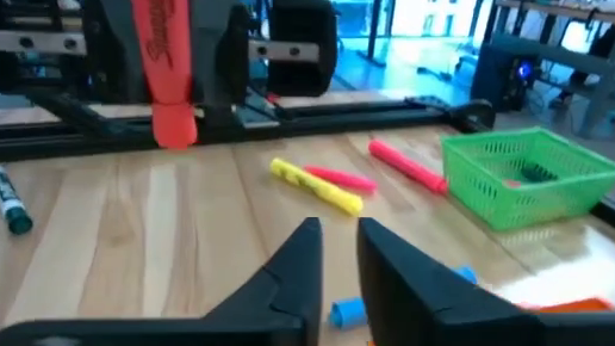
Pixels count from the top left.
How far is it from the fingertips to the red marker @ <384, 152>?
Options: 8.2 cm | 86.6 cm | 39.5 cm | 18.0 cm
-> 39.5 cm
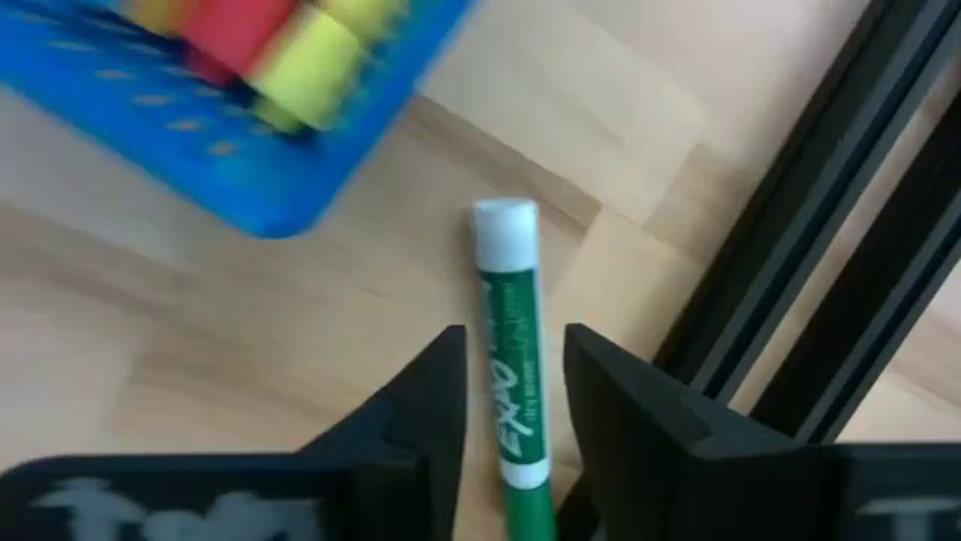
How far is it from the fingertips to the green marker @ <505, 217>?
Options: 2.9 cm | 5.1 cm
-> 5.1 cm
